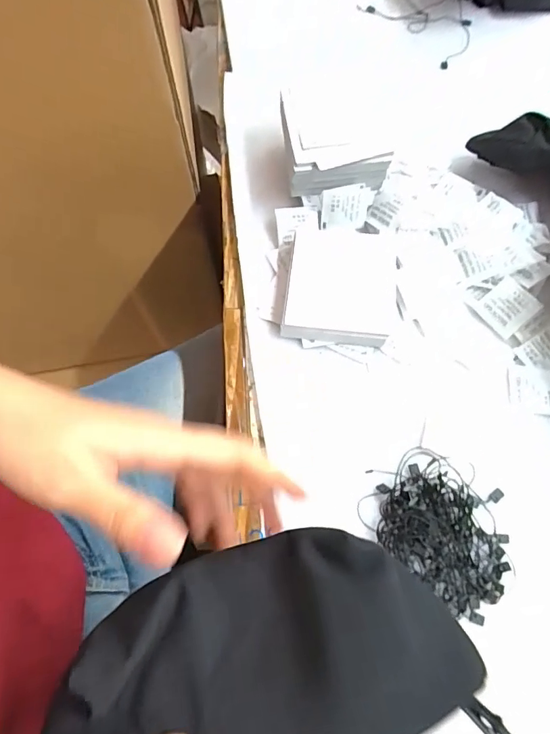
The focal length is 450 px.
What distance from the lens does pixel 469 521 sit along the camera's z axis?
321mm

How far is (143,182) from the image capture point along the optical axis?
456 millimetres

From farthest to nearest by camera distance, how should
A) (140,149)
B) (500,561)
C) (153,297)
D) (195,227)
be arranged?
(153,297) > (195,227) > (140,149) > (500,561)

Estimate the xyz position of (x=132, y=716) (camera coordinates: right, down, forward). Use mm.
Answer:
(-57, 140, 176)

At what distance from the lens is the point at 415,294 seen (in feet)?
1.320

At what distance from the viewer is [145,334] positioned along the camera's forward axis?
2.215 feet

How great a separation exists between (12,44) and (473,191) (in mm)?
409

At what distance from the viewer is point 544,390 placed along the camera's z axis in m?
0.369

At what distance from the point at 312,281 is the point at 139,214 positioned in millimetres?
228

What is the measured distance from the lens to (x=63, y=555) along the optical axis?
1.037 feet

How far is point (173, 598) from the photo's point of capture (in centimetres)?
20.5

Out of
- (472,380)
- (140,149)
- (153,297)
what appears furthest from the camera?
(153,297)

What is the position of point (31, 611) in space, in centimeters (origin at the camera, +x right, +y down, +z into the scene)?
(-15.2, 15.2, 27.6)

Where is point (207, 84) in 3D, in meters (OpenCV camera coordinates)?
(-0.166, -0.691, 1.107)

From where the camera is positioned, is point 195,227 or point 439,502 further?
point 195,227

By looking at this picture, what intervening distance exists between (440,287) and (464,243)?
5.6 cm

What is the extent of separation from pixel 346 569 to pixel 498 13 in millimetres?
767

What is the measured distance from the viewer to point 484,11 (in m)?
0.624

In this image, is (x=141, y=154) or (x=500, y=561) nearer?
(x=500, y=561)

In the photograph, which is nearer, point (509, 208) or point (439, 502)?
point (439, 502)

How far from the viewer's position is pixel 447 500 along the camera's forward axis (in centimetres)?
32.4

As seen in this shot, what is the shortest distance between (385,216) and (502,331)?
5.98 inches
